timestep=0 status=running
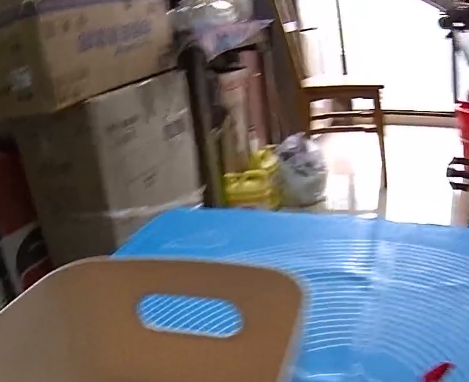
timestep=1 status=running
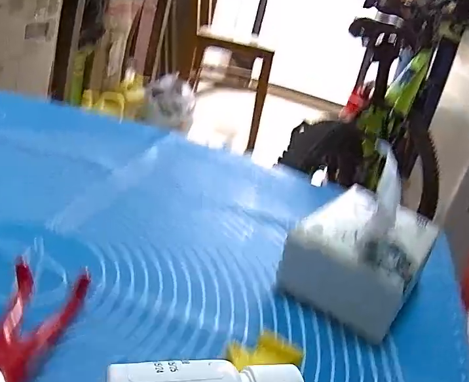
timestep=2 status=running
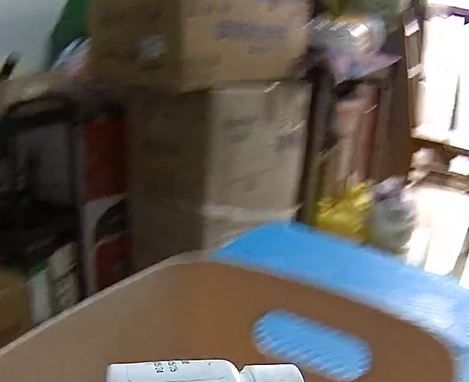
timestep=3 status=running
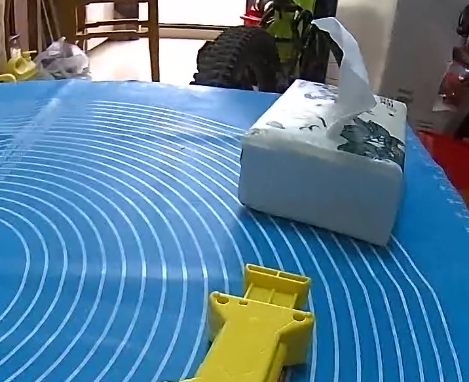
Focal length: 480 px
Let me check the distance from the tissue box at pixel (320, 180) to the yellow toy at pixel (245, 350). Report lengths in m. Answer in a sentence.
distance from the tissue box at pixel (320, 180) to the yellow toy at pixel (245, 350) is roughly 0.137 m
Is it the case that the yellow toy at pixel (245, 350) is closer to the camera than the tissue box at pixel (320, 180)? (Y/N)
Y
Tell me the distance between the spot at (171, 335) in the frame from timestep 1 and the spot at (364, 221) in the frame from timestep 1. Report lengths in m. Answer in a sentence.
The distance of the spot at (171, 335) in the frame from timestep 1 from the spot at (364, 221) in the frame from timestep 1 is about 0.168 m.
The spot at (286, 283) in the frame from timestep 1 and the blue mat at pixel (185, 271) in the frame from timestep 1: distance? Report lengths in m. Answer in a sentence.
A string stretched from the spot at (286, 283) in the frame from timestep 1 to the blue mat at pixel (185, 271) in the frame from timestep 1 would measure 0.073 m.
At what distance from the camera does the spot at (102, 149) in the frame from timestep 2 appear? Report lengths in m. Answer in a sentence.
The distance from the camera to the spot at (102, 149) in the frame from timestep 2 is 1.119 m.
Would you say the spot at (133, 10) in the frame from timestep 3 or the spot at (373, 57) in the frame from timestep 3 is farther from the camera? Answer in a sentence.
Comparing how far the spot at (133, 10) in the frame from timestep 3 and the spot at (373, 57) in the frame from timestep 3 are from the camera, the farther is the spot at (133, 10) in the frame from timestep 3.
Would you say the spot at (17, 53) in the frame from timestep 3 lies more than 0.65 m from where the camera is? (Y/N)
Y
